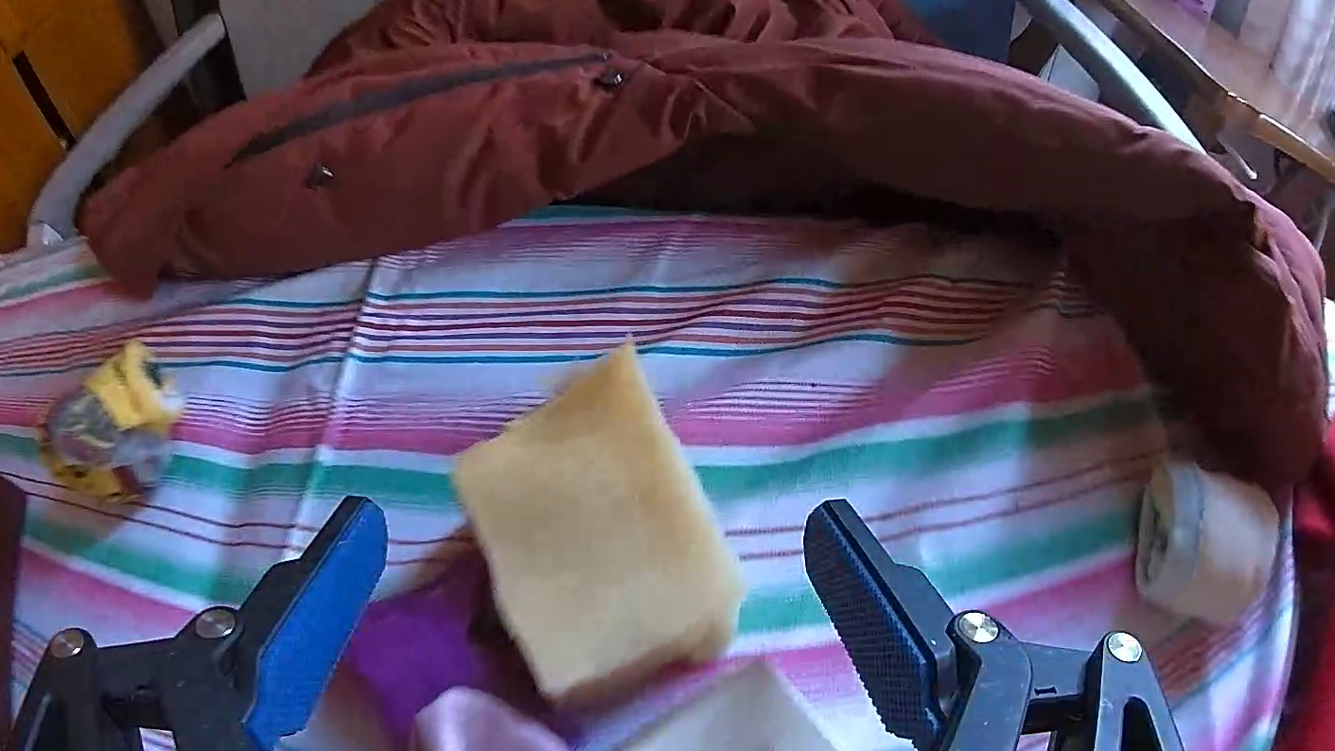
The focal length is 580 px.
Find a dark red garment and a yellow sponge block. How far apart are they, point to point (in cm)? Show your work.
Dark red garment: at (518, 81), depth ≈ 21.8 cm
Yellow sponge block: at (613, 568), depth ≈ 12.7 cm
Offset across the image ≈ 16.1 cm
Depth offset = 21.8 - 12.7 = 9.1 cm
Straight-line distance = sqrt(offset across the image^2 + depth offset^2) = sqrt(16.1^2 + 9.1^2) = 18.5 cm
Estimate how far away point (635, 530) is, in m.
0.131
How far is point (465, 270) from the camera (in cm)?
23.5
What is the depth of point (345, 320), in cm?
22.8
